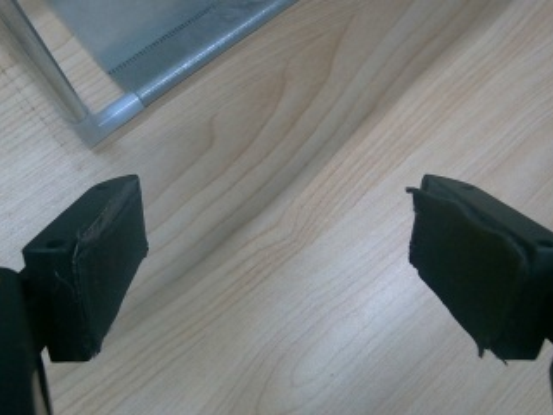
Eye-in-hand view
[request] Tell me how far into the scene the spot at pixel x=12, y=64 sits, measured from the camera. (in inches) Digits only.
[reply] 7.4
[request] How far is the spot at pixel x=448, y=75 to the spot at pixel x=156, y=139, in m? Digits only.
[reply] 0.176
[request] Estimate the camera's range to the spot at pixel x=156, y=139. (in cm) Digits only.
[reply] 19.3
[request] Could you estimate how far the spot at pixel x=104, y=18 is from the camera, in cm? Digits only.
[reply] 20.2
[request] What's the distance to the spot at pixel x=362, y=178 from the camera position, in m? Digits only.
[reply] 0.207
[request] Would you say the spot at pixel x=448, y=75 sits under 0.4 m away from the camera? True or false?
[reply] true
